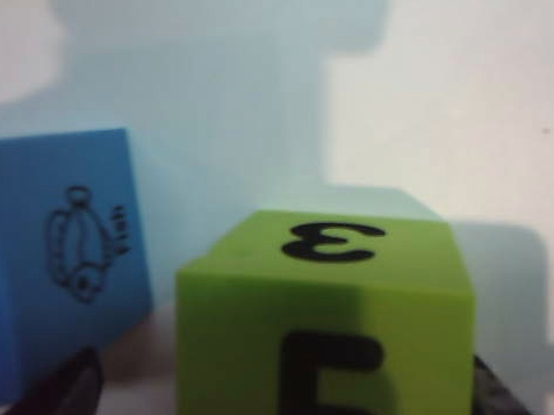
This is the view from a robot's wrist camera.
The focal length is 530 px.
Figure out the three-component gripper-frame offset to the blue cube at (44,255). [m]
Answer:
Left: 0.046 m; up: 0.013 m; forward: 0.015 m
